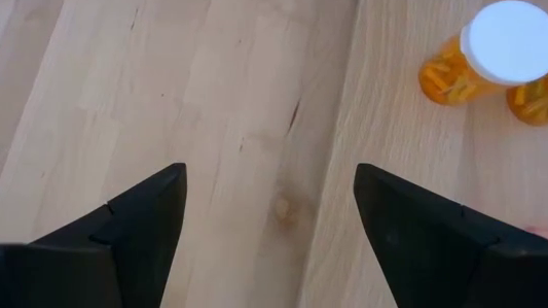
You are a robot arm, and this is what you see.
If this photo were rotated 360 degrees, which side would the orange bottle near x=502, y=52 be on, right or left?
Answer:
right
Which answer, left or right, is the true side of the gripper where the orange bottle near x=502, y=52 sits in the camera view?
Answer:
right
